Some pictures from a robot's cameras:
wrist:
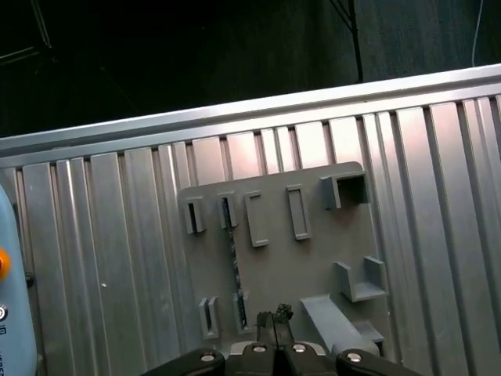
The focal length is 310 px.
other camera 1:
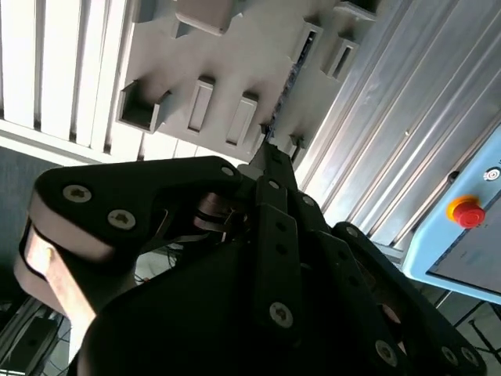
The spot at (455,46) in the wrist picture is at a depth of 120.9 cm.
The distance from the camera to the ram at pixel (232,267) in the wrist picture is 34.4 cm.
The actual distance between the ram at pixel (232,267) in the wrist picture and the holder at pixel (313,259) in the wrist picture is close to 9.0 cm.
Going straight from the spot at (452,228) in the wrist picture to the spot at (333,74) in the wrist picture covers 97.6 cm.
